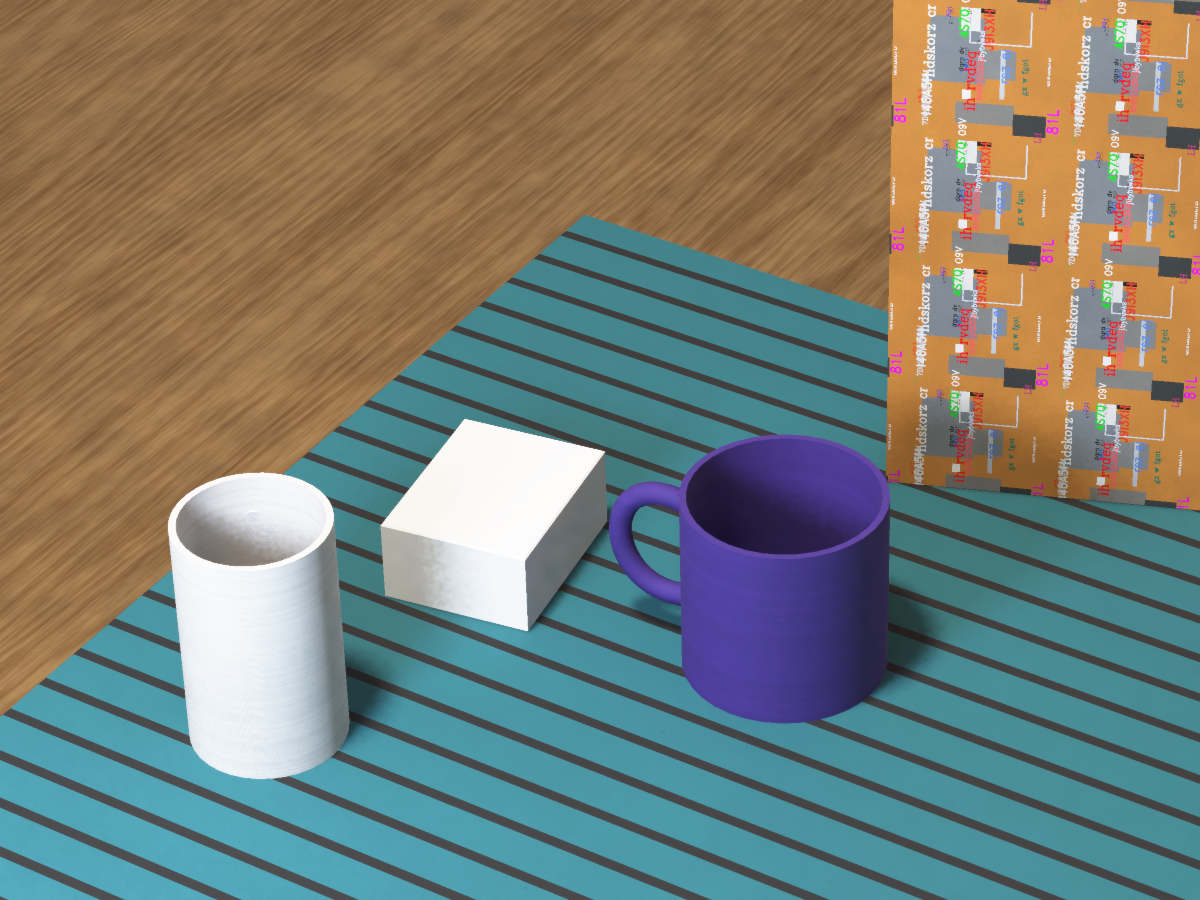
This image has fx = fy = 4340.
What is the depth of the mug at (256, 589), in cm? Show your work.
Actual span ≈ 12.7 cm
Edges: (246, 473), (274, 777)
Apparent span = √((274 − 246)² + (777 − 473)²) = 305 px
Distance = focal length × actual span / apparent span = 4340 × 12.7 / 305 = 180.7 cm
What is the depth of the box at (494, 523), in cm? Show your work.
Actual span ≈ 8.8 cm
Edges: (400, 500), (587, 546)
Apparent span = √((587 − 400)² + (546 − 500)²) = 193 px
Distance = focal length × actual span / apparent span = 4340 × 8.8 / 193 = 197.9 cm
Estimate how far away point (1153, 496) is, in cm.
193.8
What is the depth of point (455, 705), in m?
1.839
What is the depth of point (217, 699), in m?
1.784
